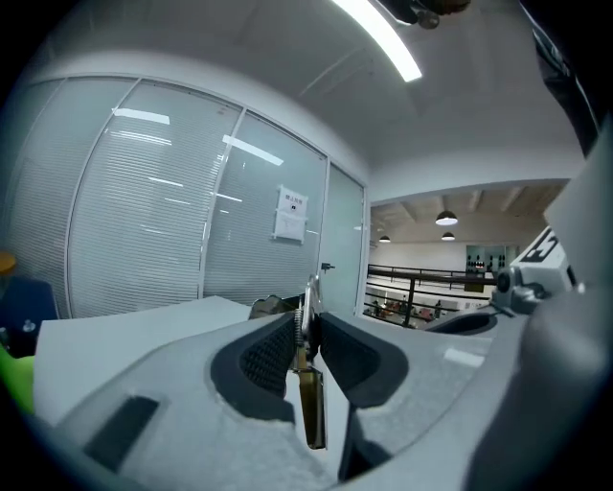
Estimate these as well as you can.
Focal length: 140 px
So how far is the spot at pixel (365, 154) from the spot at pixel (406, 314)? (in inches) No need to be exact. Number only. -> 107
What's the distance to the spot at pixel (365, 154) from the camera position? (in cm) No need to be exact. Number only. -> 227
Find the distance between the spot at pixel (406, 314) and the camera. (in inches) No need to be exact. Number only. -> 68
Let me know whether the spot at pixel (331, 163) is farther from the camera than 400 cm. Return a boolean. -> false
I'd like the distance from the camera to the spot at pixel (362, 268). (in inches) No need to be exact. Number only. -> 84
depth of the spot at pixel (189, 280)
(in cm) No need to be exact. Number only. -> 81
